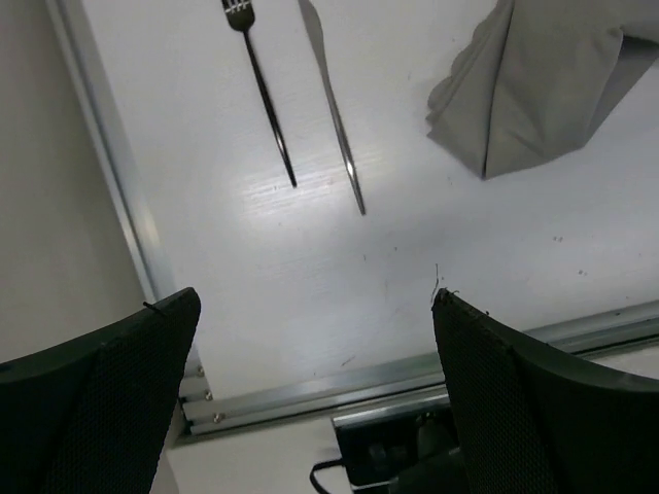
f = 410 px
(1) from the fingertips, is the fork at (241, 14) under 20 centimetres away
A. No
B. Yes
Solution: A
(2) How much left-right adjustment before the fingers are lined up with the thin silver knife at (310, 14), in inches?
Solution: 0.6 inches left.
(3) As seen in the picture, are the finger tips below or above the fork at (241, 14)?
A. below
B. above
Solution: A
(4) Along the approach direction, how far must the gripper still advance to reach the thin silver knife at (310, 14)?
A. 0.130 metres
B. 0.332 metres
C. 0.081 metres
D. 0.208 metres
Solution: B
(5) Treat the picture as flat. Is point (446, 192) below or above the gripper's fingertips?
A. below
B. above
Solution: B
